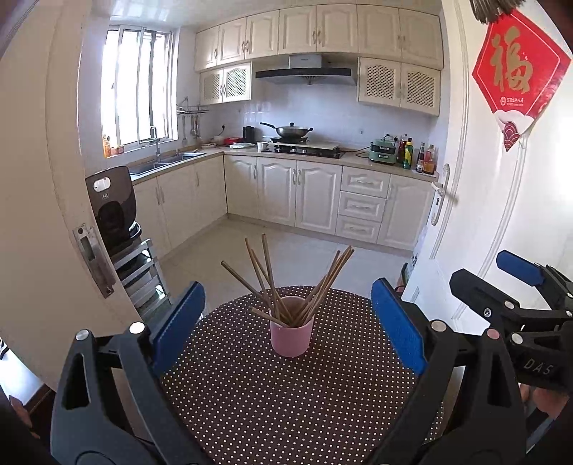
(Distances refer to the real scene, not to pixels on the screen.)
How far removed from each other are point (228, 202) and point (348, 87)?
1776 mm

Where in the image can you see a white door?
[501, 214]

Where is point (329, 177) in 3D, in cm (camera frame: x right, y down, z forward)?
(34.3, -37.3, 183.2)

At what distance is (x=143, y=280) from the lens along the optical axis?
0.824m

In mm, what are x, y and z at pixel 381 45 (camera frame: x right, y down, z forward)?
(776, -1468, 1286)

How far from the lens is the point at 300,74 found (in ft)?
5.275

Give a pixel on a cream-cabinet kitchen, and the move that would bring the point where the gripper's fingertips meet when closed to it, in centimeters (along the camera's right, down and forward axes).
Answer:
(304, 193), offset (14.2, -28.6, 185.4)

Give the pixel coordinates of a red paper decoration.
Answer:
(519, 71)

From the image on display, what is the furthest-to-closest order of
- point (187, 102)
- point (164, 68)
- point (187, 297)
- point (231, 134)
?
point (231, 134), point (187, 102), point (164, 68), point (187, 297)

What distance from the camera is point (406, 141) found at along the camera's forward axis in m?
1.754

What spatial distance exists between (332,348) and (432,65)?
207.9 centimetres

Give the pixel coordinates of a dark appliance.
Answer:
[114,207]

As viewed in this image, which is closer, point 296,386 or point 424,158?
point 296,386

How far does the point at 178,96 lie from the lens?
1.965m

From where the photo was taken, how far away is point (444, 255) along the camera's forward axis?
635 mm

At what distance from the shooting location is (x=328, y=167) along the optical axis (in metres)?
1.796

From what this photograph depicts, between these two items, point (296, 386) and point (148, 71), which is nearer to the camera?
point (296, 386)

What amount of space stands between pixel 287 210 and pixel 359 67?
1529 mm

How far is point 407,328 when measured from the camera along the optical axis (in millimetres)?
74

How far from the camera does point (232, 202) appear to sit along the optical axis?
7.726 ft

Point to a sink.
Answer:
[168,161]

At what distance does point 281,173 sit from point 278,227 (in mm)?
563

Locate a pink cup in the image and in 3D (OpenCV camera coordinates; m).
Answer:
[290,338], at (0.004, 0.205, 0.349)
